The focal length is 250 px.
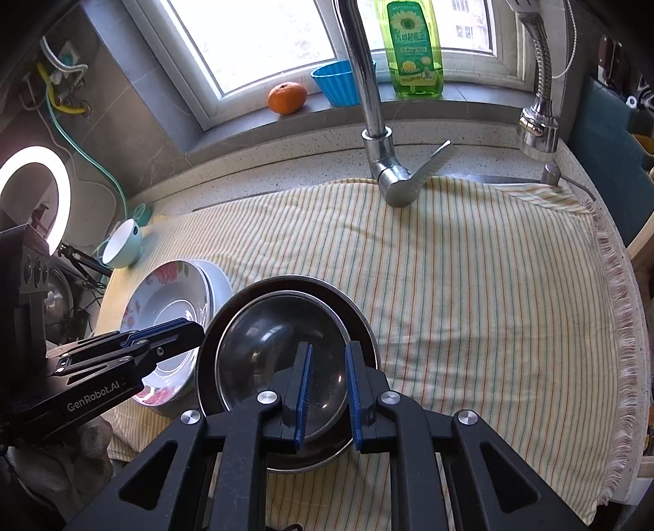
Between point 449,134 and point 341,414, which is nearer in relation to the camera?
point 341,414

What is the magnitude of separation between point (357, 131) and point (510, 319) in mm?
378

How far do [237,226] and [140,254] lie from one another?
263 mm

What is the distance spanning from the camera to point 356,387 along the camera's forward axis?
86 millimetres

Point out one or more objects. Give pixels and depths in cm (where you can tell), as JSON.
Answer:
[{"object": "chrome faucet", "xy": [368, 102], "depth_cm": 21.6}, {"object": "dark outer bowl", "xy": [294, 282], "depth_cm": 18.7}, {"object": "shiny steel bowl", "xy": [262, 339], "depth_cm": 19.2}, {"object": "small mint bowl", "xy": [123, 245], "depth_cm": 35.4}, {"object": "floral plate", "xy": [164, 302], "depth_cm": 28.0}, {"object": "ring light", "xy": [23, 160]}]

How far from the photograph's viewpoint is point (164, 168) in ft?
1.64

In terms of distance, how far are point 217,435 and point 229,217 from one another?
1.198 feet

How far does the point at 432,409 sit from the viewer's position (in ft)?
0.59

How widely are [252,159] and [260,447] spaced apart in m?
0.53

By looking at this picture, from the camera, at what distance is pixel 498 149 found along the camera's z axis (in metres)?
0.33

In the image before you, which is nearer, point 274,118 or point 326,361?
point 326,361

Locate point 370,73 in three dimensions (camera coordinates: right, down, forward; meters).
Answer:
(0.041, -0.208, 0.182)

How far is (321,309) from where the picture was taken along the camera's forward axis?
173mm

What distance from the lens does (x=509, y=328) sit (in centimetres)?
18.8

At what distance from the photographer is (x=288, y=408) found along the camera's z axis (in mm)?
75

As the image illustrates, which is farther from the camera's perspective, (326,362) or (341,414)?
(326,362)

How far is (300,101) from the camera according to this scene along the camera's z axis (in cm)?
36.7

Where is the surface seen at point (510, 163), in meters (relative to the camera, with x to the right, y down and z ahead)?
(0.309, -0.205, 0.310)
